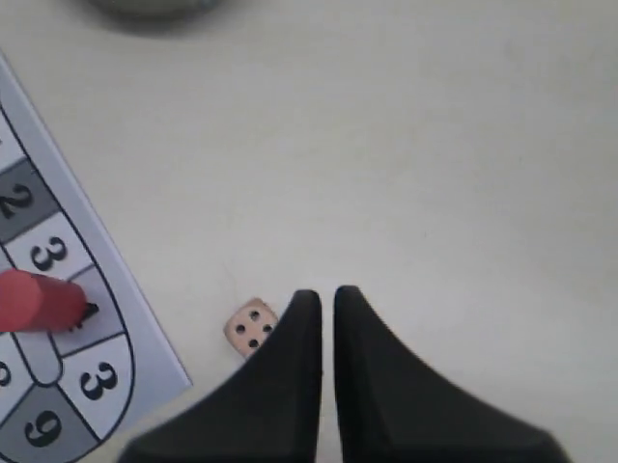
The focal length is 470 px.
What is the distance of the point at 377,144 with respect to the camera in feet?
1.124

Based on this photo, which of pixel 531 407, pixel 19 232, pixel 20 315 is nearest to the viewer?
pixel 20 315

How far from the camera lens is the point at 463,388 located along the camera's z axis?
30.5 centimetres

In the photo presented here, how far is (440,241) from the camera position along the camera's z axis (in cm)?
32.7

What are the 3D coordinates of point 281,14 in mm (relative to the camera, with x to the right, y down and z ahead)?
(-21, -151, 364)

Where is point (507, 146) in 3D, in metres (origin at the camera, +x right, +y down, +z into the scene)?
(0.142, -0.048, 0.341)

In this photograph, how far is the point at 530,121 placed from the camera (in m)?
0.345

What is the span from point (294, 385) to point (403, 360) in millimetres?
20

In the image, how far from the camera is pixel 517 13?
36.2 cm

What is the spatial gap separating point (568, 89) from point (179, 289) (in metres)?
0.312

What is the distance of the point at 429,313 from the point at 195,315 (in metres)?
0.155

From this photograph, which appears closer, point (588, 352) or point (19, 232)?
point (588, 352)

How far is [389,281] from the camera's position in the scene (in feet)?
1.054

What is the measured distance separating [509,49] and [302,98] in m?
0.158

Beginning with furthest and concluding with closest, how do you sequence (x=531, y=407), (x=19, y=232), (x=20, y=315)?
(x=19, y=232)
(x=531, y=407)
(x=20, y=315)

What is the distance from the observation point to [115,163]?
13.44 inches

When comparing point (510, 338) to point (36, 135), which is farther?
point (36, 135)

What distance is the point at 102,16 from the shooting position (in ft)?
1.198

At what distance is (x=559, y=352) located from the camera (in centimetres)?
30.9

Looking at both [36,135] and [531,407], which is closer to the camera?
[531,407]

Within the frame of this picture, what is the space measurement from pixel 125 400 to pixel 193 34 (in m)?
0.263

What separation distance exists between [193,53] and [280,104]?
0.254 feet

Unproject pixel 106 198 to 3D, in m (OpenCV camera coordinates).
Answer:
(-0.142, -0.011, 0.336)
